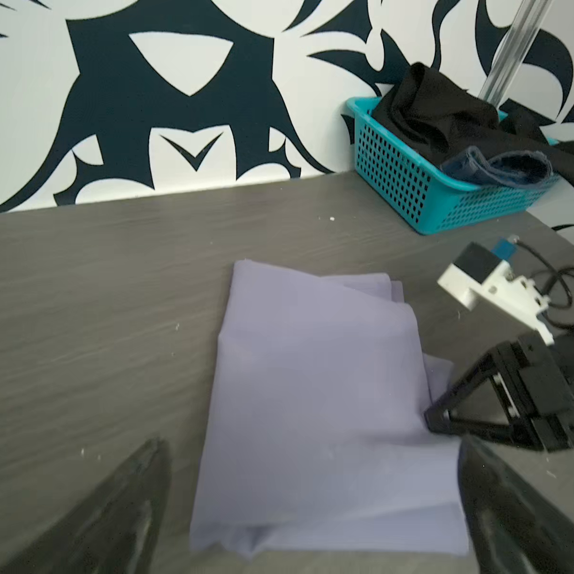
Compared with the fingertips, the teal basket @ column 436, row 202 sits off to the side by 0.18 metres right.
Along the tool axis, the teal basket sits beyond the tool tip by 0.37 metres.
